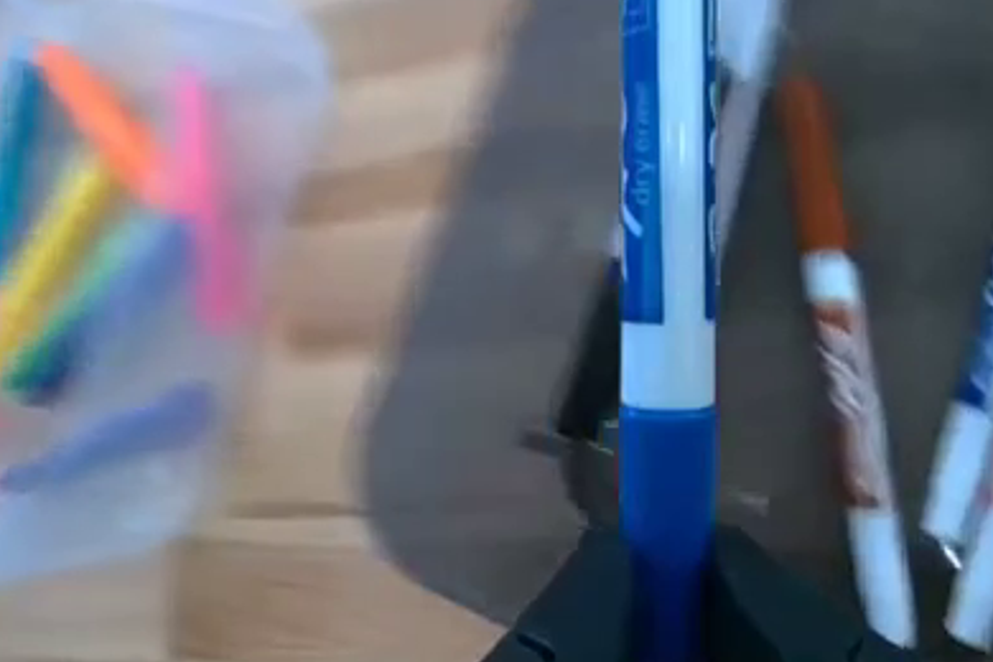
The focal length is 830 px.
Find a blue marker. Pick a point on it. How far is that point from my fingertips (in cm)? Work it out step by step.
Where the fingertips would meet: at (670, 558), depth ≈ 10.9 cm
Blue marker: at (670, 276), depth ≈ 9.1 cm
Ahead = object depth − fingertip depth = 9.1 − 10.9 = -1.8 cm
Right of the fingertips ≈ -0.2 cm
Down from the fingertips ≈ -3.4 cm
Total distance = √(ahead² + right² + down²) = √((-1.8)² + (-0.2)² + (-3.4)²) = 3.9 cm
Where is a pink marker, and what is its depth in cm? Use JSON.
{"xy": [202, 192], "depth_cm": 26.8}
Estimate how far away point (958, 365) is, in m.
0.195
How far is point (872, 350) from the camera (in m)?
0.201
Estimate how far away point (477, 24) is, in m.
0.249
